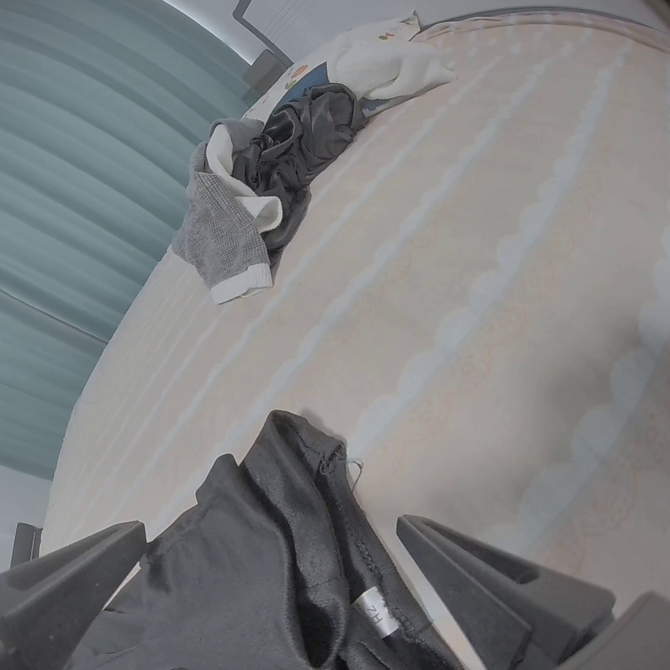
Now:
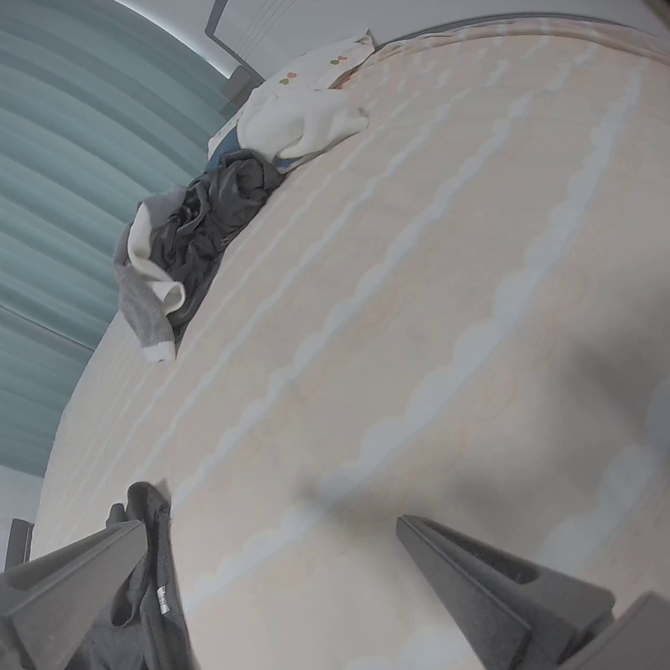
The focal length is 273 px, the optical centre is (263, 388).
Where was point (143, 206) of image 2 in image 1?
[220, 126]
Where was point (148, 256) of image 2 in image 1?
[230, 173]
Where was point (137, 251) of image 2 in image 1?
[222, 161]
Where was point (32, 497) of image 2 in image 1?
[39, 499]
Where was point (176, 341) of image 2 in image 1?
[272, 266]
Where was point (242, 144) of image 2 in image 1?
[332, 79]
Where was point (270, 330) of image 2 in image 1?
[458, 212]
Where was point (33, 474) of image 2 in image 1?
[40, 476]
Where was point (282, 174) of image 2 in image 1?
[367, 116]
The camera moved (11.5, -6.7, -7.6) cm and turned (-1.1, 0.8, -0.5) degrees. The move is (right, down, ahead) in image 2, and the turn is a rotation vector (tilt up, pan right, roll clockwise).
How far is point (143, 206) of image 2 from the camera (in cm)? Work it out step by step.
In image 1: (220, 126)
Lens distortion: too large to triangulate
Estimated depth ≈ 32.0 cm
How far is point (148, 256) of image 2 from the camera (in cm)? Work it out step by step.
In image 1: (230, 173)
Lens distortion: too large to triangulate
Estimated depth ≈ 32.3 cm
